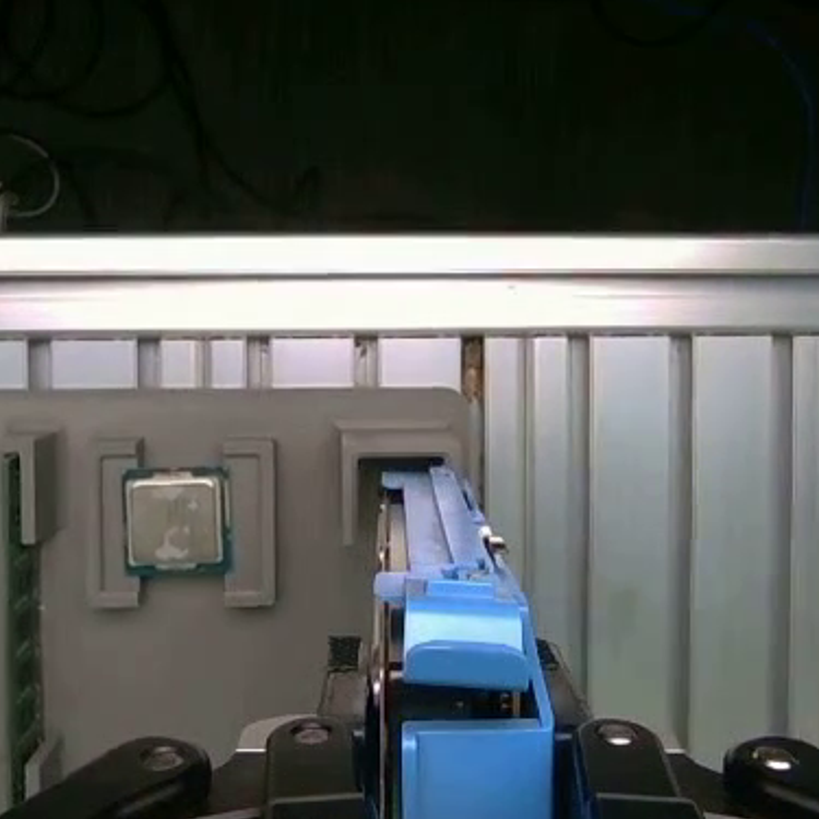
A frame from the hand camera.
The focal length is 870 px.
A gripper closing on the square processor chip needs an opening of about 4 centimeters.
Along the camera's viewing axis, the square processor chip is 30 centimeters out.
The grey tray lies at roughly 31 centimeters from the camera.
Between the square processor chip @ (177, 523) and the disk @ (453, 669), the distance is 19 centimeters.
